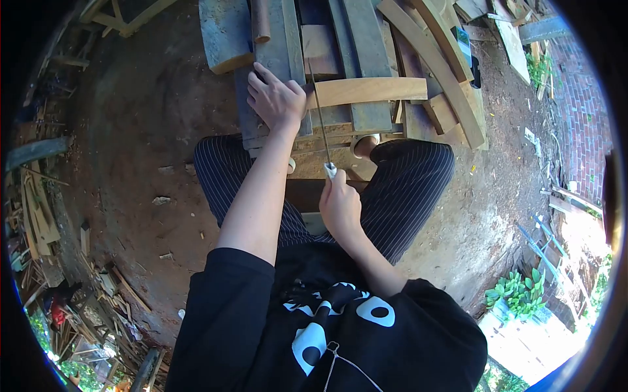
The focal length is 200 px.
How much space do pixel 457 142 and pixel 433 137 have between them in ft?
0.274

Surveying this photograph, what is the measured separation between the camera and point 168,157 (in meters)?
0.964

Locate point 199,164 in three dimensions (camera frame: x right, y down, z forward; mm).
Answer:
(-266, -86, 419)

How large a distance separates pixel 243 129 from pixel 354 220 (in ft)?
0.993

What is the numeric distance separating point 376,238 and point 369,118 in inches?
10.52

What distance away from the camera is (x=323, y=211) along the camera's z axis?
1.115 feet

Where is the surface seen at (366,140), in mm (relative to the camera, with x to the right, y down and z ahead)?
(220, -241, 759)

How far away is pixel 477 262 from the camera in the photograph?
52.81 inches

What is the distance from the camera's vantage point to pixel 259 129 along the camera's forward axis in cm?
40.7

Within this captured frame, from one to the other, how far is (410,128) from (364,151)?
34.1 cm

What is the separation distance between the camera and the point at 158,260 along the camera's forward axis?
1178mm

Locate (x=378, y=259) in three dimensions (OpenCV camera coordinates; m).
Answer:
(0.121, 0.106, 0.339)

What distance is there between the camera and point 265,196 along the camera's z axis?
211mm

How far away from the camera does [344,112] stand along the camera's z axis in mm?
362

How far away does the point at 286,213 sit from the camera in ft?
1.629

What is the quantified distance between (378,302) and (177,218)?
1.309 m

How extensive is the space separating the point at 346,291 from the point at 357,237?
9.3 cm

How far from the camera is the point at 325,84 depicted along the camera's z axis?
31.5 cm
